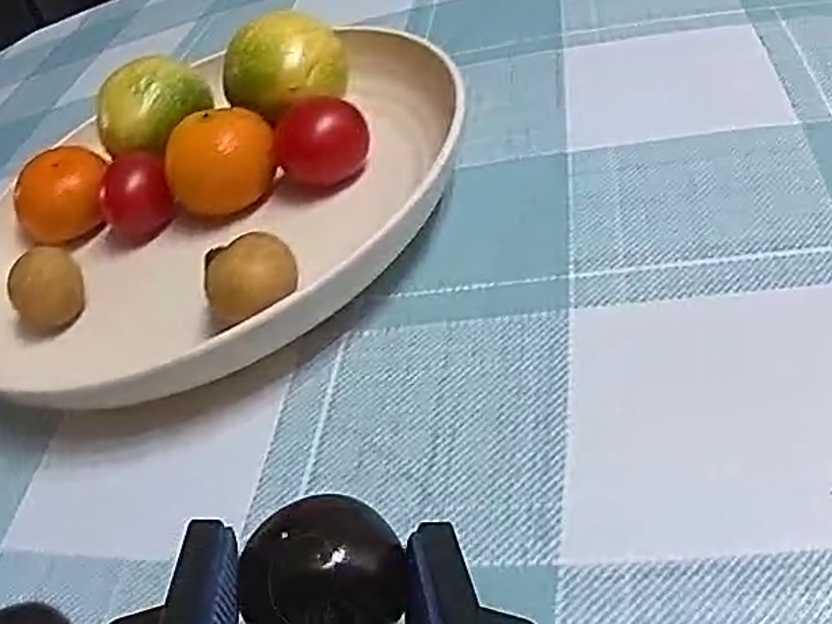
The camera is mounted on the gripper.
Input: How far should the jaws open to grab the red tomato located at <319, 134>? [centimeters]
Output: 2.8 cm
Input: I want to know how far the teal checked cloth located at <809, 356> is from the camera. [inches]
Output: 5.9 in
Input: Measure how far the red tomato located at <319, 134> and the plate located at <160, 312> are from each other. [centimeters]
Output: 7.0 cm
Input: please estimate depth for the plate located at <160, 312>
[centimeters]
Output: 24.4 cm
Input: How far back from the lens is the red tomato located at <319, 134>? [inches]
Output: 9.5 in
